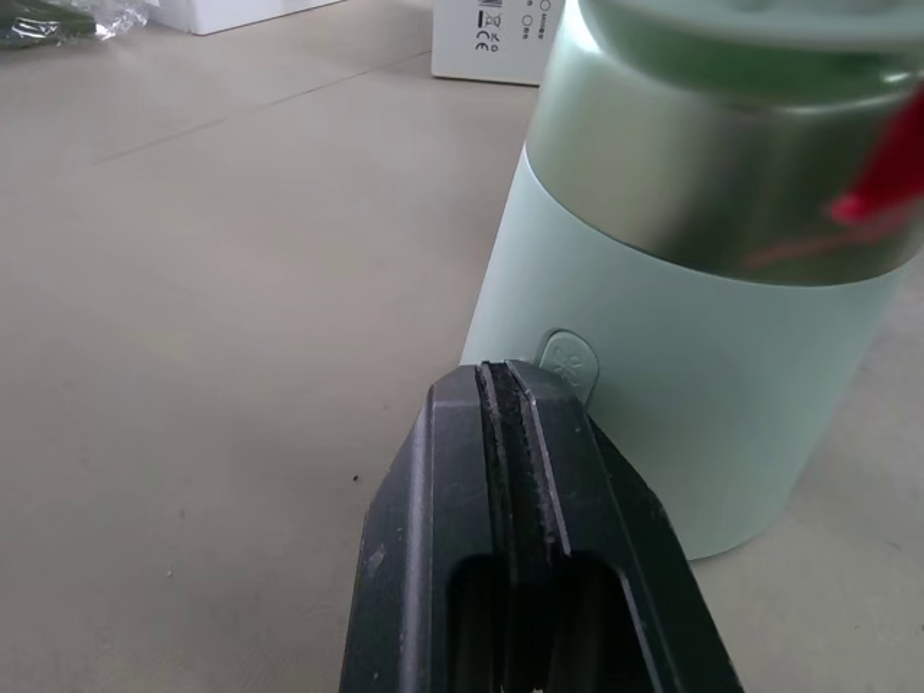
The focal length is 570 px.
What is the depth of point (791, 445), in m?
0.102
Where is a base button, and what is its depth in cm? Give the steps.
Pixel: (568, 357)
Opposite edges: (547, 341), (596, 382)
Size in the image = sqrt((596 - 547)^2 + (382 - 341)^2) = 64 px
True size ≈ 1.0 cm
Distance = focal length * true size / size in the image = 570 * 1.0 / 64 = 8.9 cm
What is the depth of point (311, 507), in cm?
11.0
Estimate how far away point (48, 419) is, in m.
0.121
